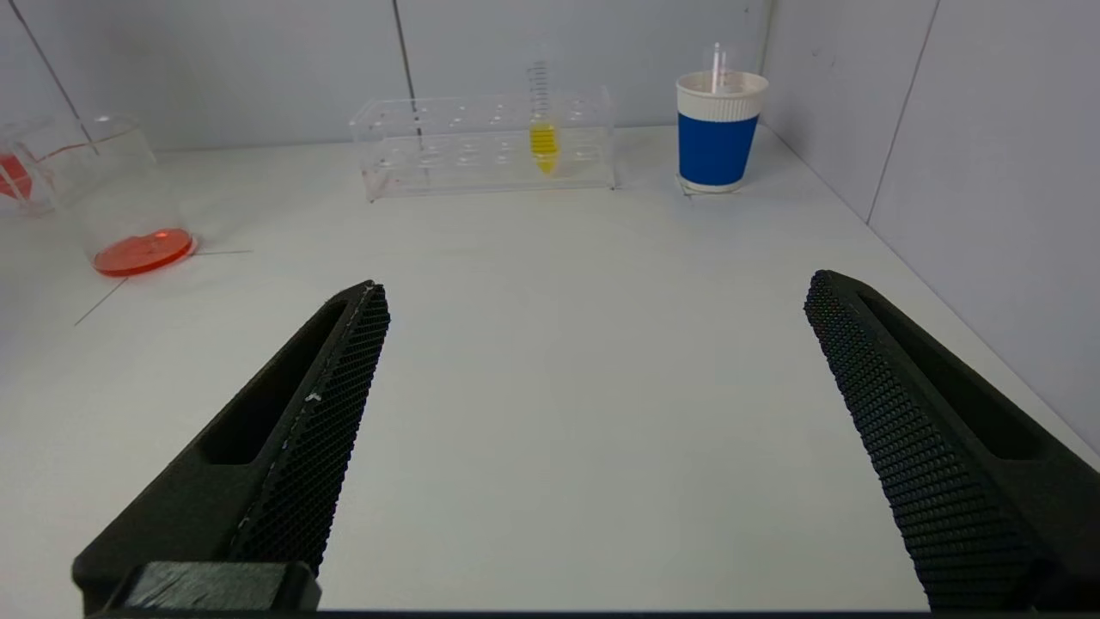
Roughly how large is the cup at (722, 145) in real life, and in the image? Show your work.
Actual size ≈ 10.6 cm
Opposite edges: (722, 73), (722, 192)
Size in pixels = 192 - 73 = 119 px
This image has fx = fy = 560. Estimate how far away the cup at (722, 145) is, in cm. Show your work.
Depth = focal length × actual size / size in pixels = 560 × 10.6 / 119 = 49.9 cm
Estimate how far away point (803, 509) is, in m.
0.248
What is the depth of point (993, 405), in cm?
8.0
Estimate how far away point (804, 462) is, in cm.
26.9
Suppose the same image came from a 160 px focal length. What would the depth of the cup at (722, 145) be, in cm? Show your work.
Depth = focal length × actual size / size in pixels = 160 × 10.6 / 119 = 14.3 cm
